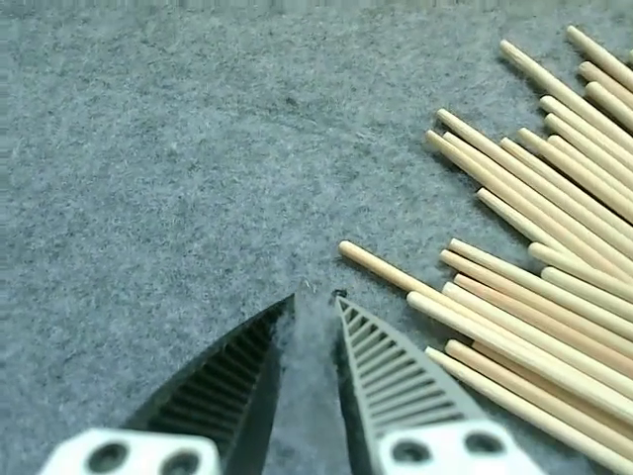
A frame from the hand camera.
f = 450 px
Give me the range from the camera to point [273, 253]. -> 0.186 metres
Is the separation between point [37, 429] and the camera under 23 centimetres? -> Yes
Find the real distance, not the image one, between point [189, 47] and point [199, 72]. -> 0.021 metres
